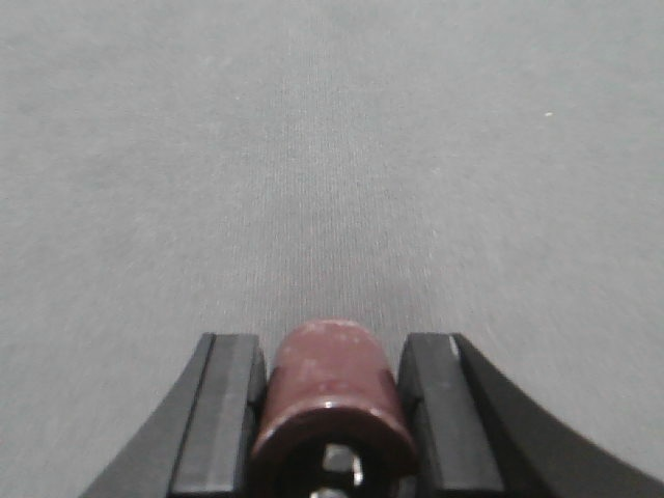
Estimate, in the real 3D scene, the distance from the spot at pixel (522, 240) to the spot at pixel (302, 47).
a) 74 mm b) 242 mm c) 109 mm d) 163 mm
b
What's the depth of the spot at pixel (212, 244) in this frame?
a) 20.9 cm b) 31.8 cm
b
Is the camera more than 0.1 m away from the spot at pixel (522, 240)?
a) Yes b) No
a
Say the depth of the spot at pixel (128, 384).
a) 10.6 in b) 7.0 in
a
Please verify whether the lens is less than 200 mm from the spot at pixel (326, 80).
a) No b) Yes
a
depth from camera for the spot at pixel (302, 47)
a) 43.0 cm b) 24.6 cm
a
